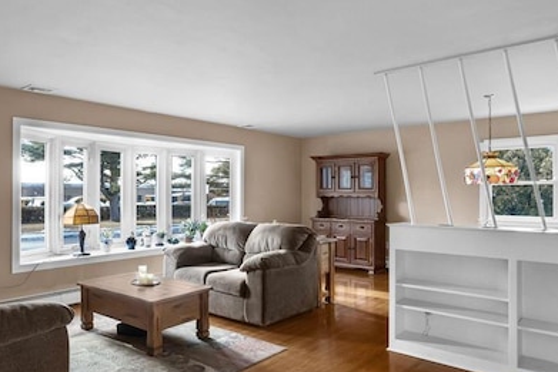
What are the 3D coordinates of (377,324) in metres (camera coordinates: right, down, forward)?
(0.97, 1.37, 4.33)

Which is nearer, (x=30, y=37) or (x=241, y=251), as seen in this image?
(x=30, y=37)

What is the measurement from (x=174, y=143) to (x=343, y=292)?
3082mm

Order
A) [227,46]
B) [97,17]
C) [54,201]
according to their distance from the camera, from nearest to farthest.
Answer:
[97,17], [227,46], [54,201]

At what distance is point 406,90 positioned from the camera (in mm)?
4740

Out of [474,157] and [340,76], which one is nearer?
[340,76]

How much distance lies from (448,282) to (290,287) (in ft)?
5.11

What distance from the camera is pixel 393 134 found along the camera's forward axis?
741cm

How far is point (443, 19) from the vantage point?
2806mm

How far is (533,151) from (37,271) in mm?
6541

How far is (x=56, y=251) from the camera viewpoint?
201 inches

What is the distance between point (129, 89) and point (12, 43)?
142 centimetres

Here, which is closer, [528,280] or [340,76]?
[528,280]

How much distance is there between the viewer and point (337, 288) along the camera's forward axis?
5.96 meters

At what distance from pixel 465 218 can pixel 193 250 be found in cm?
416

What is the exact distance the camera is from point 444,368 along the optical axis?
3303 millimetres

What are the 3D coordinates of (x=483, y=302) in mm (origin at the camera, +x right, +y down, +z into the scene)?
(1635, 939, 3528)

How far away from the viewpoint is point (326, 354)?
352 cm

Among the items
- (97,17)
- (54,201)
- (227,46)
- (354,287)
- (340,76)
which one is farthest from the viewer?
(354,287)

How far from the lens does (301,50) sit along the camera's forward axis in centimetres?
338

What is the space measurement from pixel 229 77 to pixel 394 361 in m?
2.84

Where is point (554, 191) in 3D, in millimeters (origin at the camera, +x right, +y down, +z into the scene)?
(3733, 78, 5995)

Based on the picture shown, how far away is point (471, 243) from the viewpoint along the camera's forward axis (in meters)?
3.32
